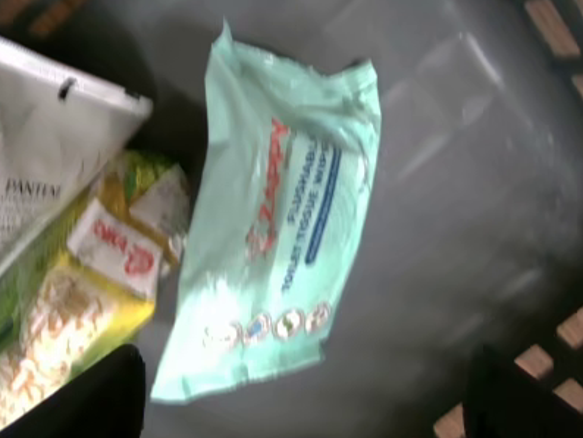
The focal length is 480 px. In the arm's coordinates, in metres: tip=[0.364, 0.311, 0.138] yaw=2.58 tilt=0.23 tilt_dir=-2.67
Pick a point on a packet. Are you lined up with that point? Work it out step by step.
Packet: at (65, 309)
Going straight down, the gripper lands at: (263, 211)
Gap right in the image ≈ -0.066 m
Gap up in the image ≈ -0.015 m
Image right, in the arm's axes = (cos(yaw), sin(yaw)) = (cos(2.58), sin(2.58)) = (-0.846, 0.533)
Image up, in the arm's axes = (-sin(yaw), cos(yaw)) = (-0.533, -0.846)
Move = gap right * image right + gap up * image up = -0.066 * (-0.846, 0.533) + (-0.015) * (-0.533, -0.846) = (0.064, -0.022) m
Target = tip + move = (0.364, 0.311) + (0.064, -0.022) = (0.428, 0.289) m
Distance to move = sqrt(0.064^2 + (-0.022)^2) = 0.068 m
Lined up (within 0.02 m)? 0.068 >= 0.02, so no
